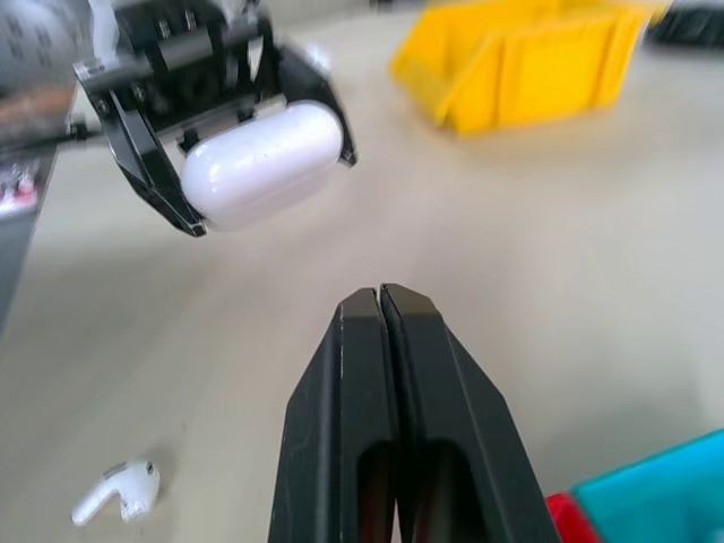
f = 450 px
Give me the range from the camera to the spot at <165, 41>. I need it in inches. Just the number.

6.8

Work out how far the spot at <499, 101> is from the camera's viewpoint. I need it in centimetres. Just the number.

33.8

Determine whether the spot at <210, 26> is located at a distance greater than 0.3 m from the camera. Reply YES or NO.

NO

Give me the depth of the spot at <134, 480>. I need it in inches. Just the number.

6.5

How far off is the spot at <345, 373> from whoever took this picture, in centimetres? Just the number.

6.4

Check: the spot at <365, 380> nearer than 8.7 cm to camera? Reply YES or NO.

YES

